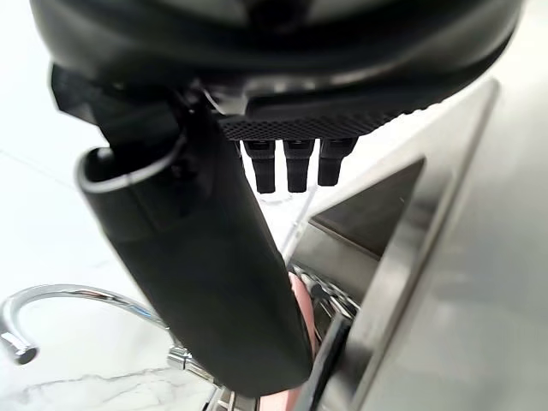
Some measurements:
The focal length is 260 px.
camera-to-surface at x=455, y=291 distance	62 mm
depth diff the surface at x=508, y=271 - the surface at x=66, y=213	-439 mm
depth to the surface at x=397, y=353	70 mm
